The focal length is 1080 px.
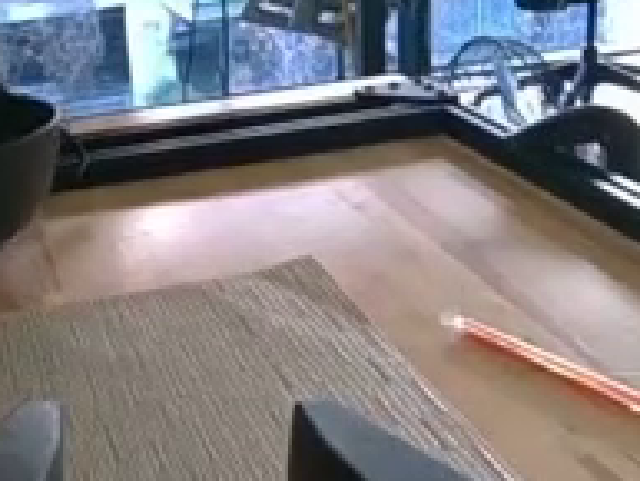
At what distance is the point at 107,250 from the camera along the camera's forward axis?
639mm

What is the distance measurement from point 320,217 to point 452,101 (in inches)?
7.75

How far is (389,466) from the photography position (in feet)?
0.297

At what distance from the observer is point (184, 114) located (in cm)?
82.7

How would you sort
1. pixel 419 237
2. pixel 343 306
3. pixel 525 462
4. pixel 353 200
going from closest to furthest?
pixel 525 462 → pixel 343 306 → pixel 419 237 → pixel 353 200

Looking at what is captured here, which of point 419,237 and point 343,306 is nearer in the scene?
point 343,306

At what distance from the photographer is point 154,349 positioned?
51.9 centimetres

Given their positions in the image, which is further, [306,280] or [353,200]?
[353,200]

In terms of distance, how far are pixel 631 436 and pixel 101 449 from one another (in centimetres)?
20.8

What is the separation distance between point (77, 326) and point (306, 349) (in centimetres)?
12.0

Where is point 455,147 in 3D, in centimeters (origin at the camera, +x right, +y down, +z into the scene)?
(9.0, -6.5, 79.5)

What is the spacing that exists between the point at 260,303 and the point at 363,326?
0.058m

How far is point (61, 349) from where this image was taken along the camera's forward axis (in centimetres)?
52.0

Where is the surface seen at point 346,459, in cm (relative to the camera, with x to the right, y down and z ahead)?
(0.2, 1.8, 9.1)

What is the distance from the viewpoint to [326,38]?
301.7 centimetres

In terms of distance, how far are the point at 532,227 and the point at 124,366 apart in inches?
10.45

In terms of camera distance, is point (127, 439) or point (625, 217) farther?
point (625, 217)

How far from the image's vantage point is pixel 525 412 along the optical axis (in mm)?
465

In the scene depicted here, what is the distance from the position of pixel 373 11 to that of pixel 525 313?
2.433m

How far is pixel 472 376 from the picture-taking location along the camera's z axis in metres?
0.494

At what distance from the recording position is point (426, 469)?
0.297 ft

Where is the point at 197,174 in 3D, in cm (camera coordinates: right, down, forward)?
(-8.8, -4.7, 76.3)

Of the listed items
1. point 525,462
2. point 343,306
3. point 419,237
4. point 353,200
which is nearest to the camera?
point 525,462
